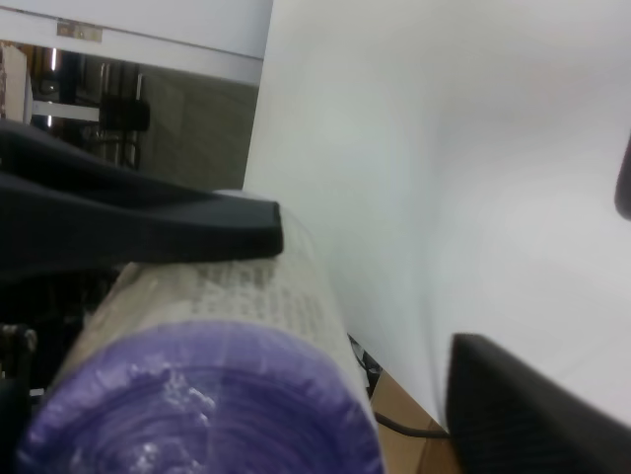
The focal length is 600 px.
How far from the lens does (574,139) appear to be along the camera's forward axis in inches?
12.84

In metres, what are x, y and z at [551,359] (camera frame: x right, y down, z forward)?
(0.126, 0.060, 0.335)

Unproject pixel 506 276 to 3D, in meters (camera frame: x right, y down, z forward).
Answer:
(0.111, 0.016, 0.364)

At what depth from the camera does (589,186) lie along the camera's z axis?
0.32 meters

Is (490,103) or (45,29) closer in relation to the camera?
(490,103)

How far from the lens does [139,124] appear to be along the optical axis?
342.3cm

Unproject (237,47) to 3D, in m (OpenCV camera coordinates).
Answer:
(-0.124, -0.296, 0.894)

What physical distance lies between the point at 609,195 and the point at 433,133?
14.5cm

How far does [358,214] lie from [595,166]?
219 millimetres

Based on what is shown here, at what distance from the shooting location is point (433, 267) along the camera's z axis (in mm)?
421

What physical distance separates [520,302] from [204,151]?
231.2 cm

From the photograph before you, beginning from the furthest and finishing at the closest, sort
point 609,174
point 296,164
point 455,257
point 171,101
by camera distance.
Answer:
point 171,101, point 296,164, point 455,257, point 609,174

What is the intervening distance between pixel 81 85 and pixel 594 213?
3.82 meters

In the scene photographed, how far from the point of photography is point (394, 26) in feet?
1.54

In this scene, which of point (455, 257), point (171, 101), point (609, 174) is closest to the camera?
point (609, 174)

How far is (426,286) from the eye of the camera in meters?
0.43

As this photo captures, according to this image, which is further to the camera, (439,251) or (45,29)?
(45,29)

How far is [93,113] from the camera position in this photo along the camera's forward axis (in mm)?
3479

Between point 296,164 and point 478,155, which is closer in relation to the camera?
point 478,155

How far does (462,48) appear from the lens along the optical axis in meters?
0.40

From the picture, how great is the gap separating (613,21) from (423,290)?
0.665 feet

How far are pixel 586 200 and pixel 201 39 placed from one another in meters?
0.68

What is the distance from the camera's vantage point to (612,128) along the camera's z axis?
30.7 centimetres
